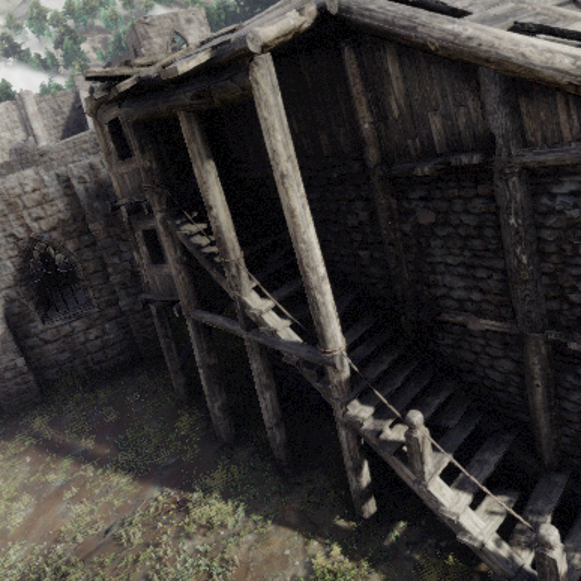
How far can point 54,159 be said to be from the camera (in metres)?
32.6

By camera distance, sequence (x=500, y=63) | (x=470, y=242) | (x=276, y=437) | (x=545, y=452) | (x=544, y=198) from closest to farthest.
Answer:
1. (x=500, y=63)
2. (x=544, y=198)
3. (x=470, y=242)
4. (x=545, y=452)
5. (x=276, y=437)

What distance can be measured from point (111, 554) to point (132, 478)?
2741 mm

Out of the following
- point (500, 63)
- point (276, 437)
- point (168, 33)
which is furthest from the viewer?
point (168, 33)

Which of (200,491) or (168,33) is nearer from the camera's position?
(200,491)

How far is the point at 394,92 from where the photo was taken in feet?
26.1

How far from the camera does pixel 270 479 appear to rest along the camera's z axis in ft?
38.9

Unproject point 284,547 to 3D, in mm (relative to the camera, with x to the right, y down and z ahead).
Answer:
(-154, 5016, 10254)

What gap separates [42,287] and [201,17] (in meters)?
27.5

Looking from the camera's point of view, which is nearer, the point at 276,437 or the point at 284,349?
the point at 284,349

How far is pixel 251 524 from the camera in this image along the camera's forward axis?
10.9 meters

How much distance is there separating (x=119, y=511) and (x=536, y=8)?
47.2ft

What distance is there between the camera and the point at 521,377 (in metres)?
8.80

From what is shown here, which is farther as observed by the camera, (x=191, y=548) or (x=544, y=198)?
(x=191, y=548)

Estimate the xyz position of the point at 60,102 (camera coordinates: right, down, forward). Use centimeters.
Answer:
(-2016, -1648, 3946)

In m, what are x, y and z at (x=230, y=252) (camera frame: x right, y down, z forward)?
(-1.24, -0.80, 9.69)

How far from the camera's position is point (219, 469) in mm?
12452

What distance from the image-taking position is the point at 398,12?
720 centimetres

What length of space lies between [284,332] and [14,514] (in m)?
9.92

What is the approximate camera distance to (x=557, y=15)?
7.94 metres

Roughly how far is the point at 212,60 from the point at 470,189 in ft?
15.3

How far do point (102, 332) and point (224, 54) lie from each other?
13295mm

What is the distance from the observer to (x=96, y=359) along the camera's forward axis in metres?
17.9
